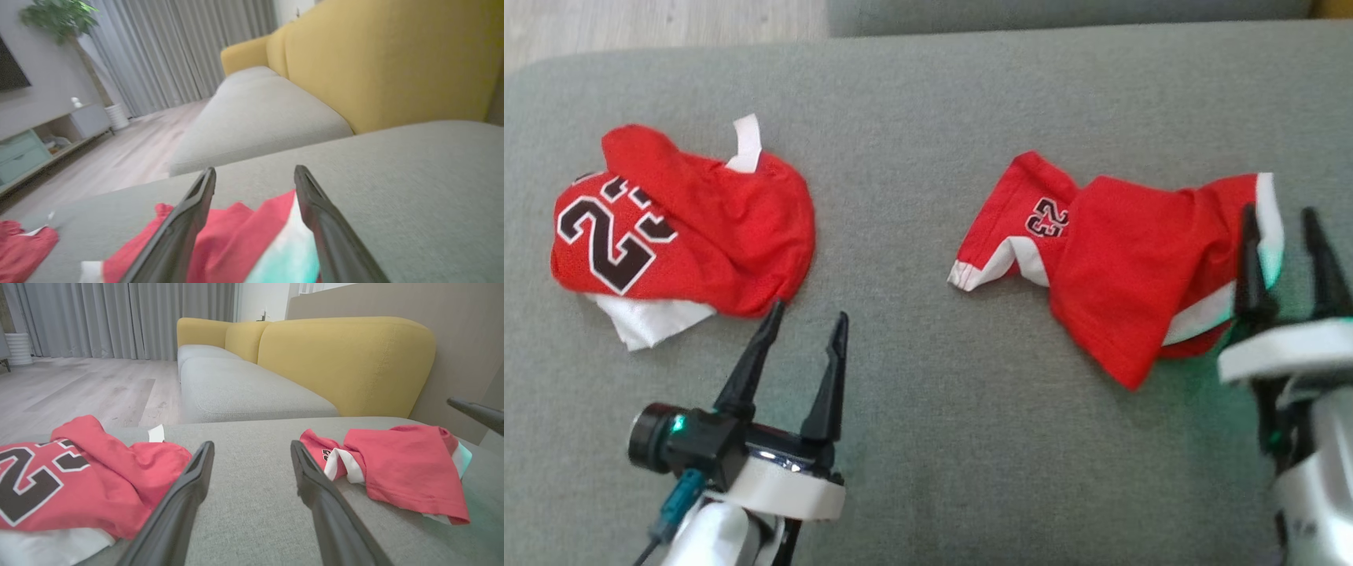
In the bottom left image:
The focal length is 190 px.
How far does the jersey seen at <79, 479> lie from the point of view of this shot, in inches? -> Close to 6.2 in.
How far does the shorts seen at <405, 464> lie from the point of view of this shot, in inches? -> Close to 9.1 in.
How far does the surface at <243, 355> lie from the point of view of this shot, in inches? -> Close to 72.8 in.
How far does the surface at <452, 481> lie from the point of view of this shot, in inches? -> Close to 8.0 in.
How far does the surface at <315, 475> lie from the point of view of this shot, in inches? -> Close to 3.2 in.
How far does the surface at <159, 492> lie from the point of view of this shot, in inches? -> Close to 7.5 in.
